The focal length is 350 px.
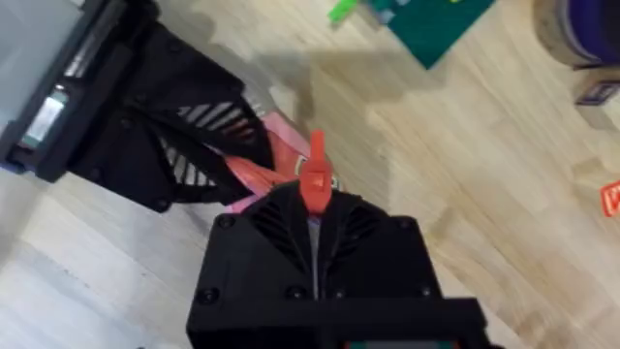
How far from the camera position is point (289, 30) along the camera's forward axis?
0.914ft

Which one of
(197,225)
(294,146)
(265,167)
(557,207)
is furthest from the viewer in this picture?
(557,207)

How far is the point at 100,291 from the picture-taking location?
1.036 feet

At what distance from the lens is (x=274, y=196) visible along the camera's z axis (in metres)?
0.18

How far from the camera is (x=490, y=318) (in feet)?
1.16

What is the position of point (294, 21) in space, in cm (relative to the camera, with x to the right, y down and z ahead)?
(-1.5, -11.5, 27.7)

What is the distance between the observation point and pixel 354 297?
130 mm

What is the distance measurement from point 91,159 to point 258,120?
0.283ft

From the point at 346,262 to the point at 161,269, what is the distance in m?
0.23

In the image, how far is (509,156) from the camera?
31.7 cm

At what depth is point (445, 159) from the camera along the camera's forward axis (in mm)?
313

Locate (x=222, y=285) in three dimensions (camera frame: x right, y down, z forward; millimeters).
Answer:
(-34, 44, 133)

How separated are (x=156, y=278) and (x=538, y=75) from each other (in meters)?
0.38

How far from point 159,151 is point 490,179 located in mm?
276

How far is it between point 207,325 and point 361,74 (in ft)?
0.76

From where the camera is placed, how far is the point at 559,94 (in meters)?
0.31

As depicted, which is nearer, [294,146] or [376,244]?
[376,244]

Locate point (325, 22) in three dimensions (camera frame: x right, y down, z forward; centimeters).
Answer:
(0.9, -11.6, 27.9)

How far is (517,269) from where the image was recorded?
344 millimetres

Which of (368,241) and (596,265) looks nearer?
(368,241)

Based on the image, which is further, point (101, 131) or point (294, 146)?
point (294, 146)

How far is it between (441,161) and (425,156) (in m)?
0.01

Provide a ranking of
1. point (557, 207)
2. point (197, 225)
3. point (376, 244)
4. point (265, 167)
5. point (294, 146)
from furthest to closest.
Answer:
1. point (557, 207)
2. point (197, 225)
3. point (294, 146)
4. point (265, 167)
5. point (376, 244)
